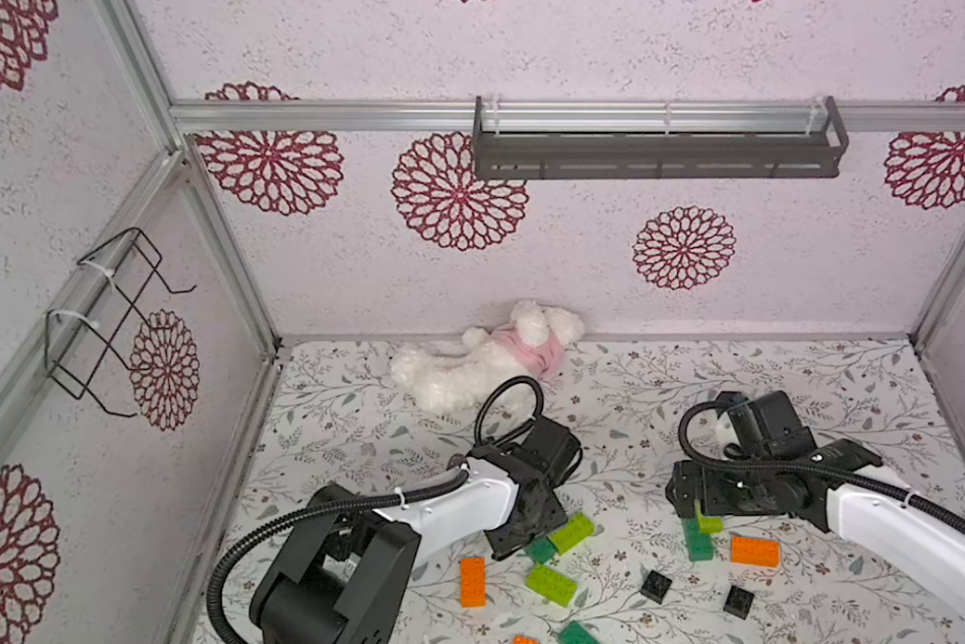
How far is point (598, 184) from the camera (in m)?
1.043
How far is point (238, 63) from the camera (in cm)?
90.3
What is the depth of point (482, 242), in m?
1.127
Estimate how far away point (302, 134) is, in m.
0.980
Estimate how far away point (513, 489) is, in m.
0.681
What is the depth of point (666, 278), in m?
1.196
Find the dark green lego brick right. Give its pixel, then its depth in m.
(700, 543), 0.967 m
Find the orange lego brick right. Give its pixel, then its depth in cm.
(747, 551), 95.9 cm
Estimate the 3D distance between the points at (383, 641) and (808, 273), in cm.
94.2
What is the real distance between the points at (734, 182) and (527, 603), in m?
0.689
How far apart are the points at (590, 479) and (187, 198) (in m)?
0.727
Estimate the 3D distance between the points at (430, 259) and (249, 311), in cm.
33.3
